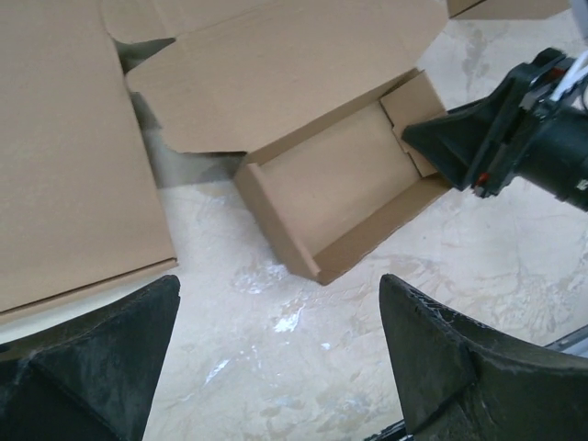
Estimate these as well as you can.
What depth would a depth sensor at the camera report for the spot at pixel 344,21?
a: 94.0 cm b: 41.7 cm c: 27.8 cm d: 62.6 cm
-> c: 27.8 cm
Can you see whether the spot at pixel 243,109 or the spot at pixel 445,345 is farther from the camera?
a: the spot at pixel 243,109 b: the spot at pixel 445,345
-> a: the spot at pixel 243,109
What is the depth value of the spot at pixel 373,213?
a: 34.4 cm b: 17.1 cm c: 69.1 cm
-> a: 34.4 cm
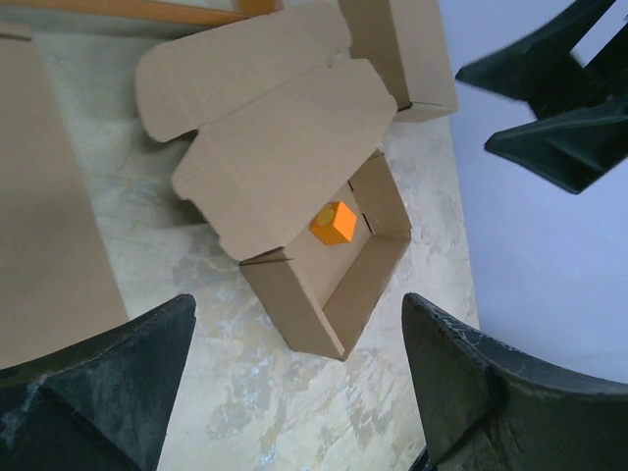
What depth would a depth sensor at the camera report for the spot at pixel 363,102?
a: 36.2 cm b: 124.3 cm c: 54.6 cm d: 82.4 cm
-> a: 36.2 cm
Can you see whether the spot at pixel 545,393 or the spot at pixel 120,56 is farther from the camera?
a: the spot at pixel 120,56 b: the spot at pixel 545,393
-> a: the spot at pixel 120,56
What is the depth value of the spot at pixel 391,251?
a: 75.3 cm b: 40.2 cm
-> b: 40.2 cm
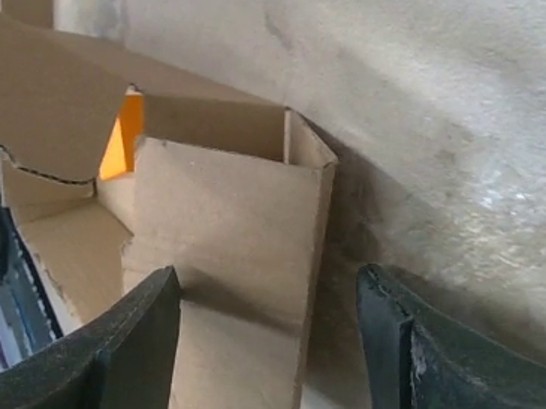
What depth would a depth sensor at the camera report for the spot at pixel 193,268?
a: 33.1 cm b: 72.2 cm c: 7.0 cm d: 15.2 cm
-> d: 15.2 cm
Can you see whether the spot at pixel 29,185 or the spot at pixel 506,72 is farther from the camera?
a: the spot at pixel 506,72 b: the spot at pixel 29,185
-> b: the spot at pixel 29,185
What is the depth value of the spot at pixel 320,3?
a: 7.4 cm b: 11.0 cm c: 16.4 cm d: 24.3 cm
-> c: 16.4 cm
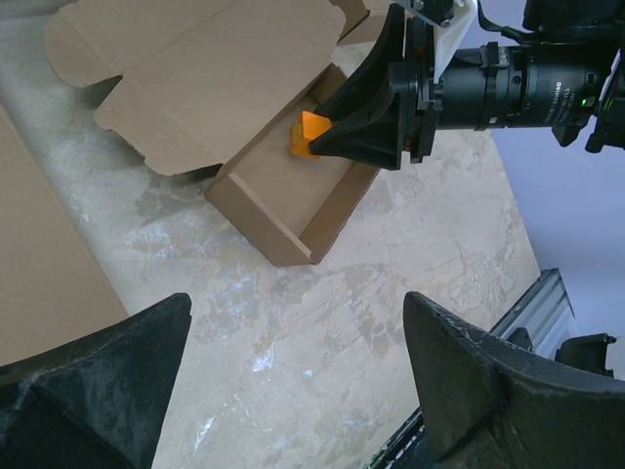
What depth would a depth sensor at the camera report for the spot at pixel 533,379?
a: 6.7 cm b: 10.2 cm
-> a: 6.7 cm
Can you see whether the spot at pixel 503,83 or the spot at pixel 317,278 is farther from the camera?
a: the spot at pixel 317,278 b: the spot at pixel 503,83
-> a: the spot at pixel 317,278
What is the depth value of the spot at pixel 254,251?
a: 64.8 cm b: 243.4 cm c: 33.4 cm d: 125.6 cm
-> c: 33.4 cm
